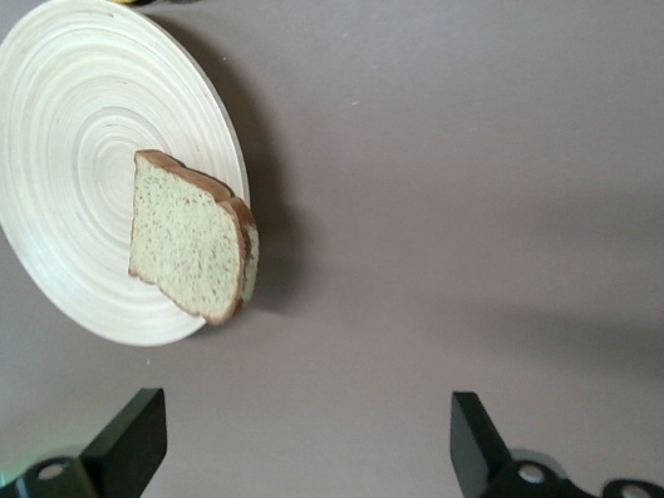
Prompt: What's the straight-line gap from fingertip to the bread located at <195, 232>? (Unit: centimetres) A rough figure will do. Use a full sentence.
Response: From the fingertips, the distance to the bread located at <195, 232> comes to 24cm.

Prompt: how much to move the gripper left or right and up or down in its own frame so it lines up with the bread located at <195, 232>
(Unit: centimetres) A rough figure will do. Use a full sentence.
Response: To line the gripper up with the bread located at <195, 232> in its own frame, it should move 10cm to the left and 3cm up.

